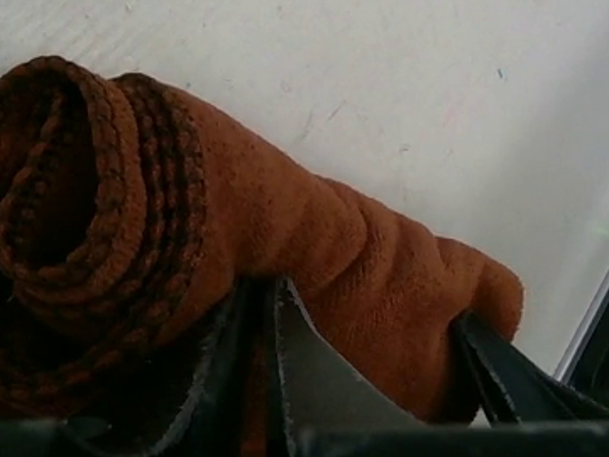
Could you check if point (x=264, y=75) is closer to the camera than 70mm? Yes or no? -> no
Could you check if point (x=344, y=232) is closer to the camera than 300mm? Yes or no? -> yes
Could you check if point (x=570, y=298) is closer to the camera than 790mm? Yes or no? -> yes
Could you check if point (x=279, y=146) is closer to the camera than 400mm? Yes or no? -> yes
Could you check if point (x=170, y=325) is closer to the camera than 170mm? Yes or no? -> yes
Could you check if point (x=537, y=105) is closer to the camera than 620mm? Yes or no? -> yes
